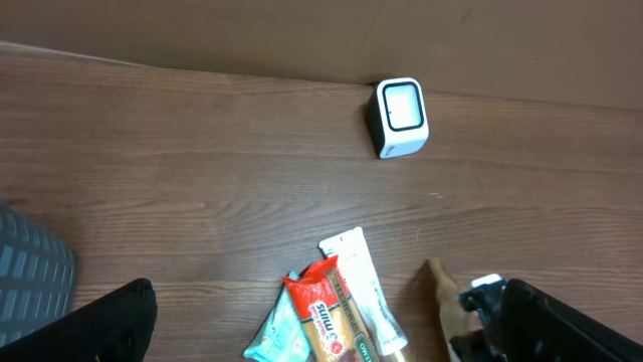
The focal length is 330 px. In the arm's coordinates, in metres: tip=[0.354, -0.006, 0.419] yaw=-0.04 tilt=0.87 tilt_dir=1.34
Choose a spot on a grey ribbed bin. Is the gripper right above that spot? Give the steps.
Grey ribbed bin: pixel (36, 257)
Spot straight below the gripper: (258, 311)
Gap right in the picture ~ -0.248 m
Gap up in the picture ~ 0.047 m
Picture right, in the arm's axes = (cos(yaw), sin(yaw)) = (cos(-0.04), sin(-0.04)) = (0.999, -0.040)
Picture up, in the arm's axes = (-sin(yaw), cos(yaw)) = (0.040, 0.999)
Move = gap right * picture right + gap up * picture up = -0.248 * (0.999, -0.040) + 0.047 * (0.040, 0.999) = (-0.246, 0.057) m
Goal = tip + move = (0.354, -0.006) + (-0.246, 0.057) = (0.108, 0.051) m
Distance to move = sqrt((-0.246)**2 + 0.057**2) = 0.253 m
Lined up (within 0.02 m)? 0.253 >= 0.02, so no
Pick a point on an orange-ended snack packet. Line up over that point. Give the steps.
Orange-ended snack packet: pixel (334, 326)
Spot straight below the gripper: (258, 311)
Gap right in the picture ~ 0.103 m
Gap up in the picture ~ -0.019 m
Picture right, in the arm's axes = (cos(yaw), sin(yaw)) = (cos(-0.04), sin(-0.04)) = (0.999, -0.040)
Picture up, in the arm's axes = (-sin(yaw), cos(yaw)) = (0.040, 0.999)
Move = gap right * picture right + gap up * picture up = 0.103 * (0.999, -0.040) + (-0.019) * (0.040, 0.999) = (0.102, -0.023) m
Goal = tip + move = (0.354, -0.006) + (0.102, -0.023) = (0.456, -0.029) m
Distance to move = sqrt(0.102**2 + (-0.023)**2) = 0.105 m
Lined up already (within 0.02 m)? 0.105 >= 0.02, so no
